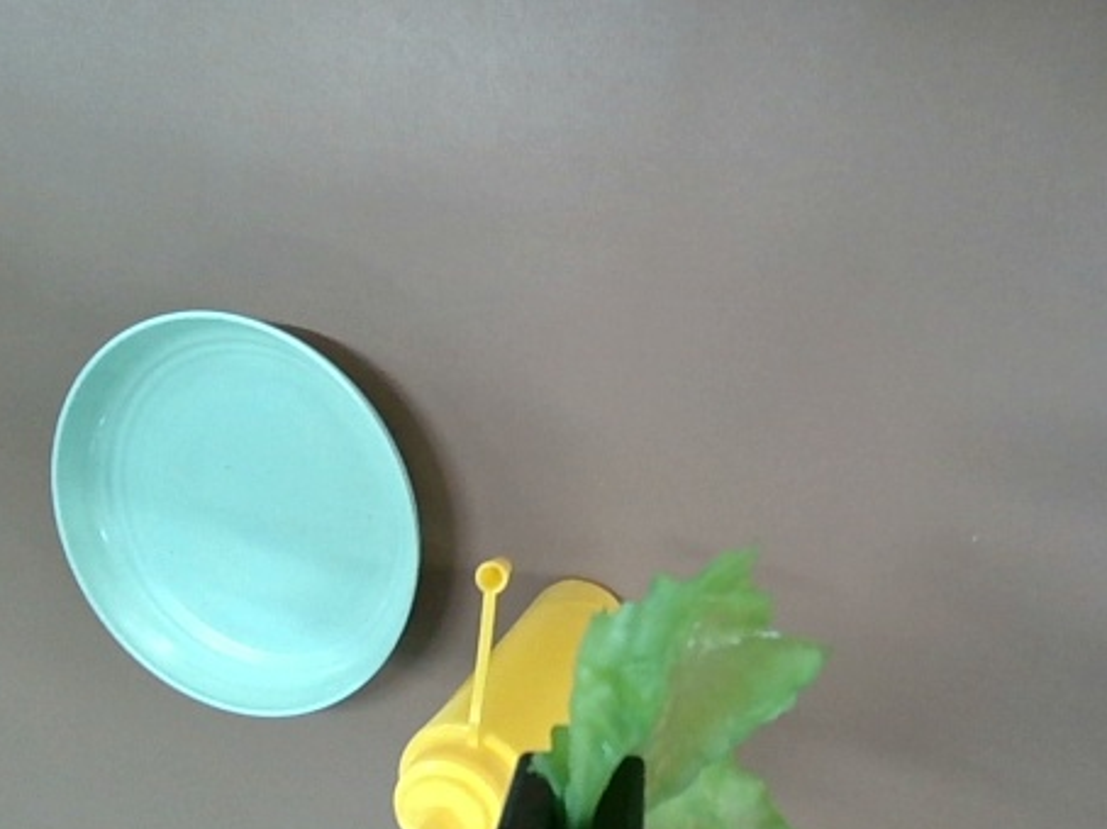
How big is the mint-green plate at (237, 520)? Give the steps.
Actual span ≈ 19.7 cm
Edge pixels: (142, 325), (330, 703)
Apparent span = √((330 − 142)² + (703 − 325)²) = 422 px
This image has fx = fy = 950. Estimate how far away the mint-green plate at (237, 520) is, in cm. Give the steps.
Depth = focal length × actual span ÷ apparent span = 950 × 19.7 ÷ 422 = 44.3 cm
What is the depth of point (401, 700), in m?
0.474
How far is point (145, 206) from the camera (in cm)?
44.3
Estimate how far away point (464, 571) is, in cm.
44.6
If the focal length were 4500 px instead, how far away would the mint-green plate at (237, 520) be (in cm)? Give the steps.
Depth = focal length × actual span ÷ apparent span = 4500 × 19.7 ÷ 422 = 210.1 cm
